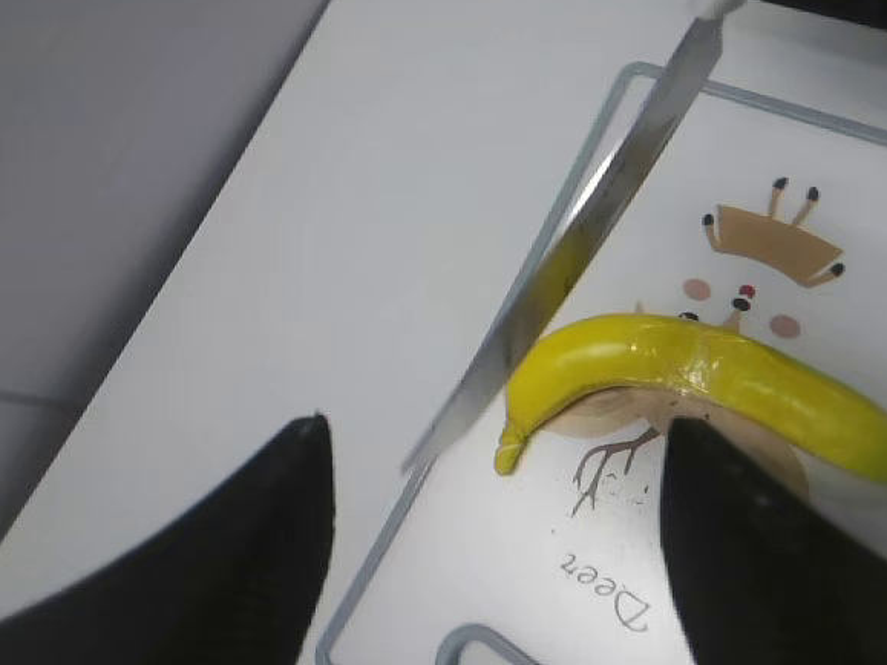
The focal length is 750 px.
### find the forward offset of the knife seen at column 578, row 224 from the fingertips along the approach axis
Roughly 28.5 cm ahead of the tips.

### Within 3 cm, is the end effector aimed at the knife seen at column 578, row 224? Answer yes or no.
No.

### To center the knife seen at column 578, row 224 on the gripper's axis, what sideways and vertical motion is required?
Move 4.8 cm to the right and 4.2 cm down.

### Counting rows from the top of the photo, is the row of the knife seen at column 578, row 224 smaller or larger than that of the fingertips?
The row number is smaller for the knife seen at column 578, row 224.

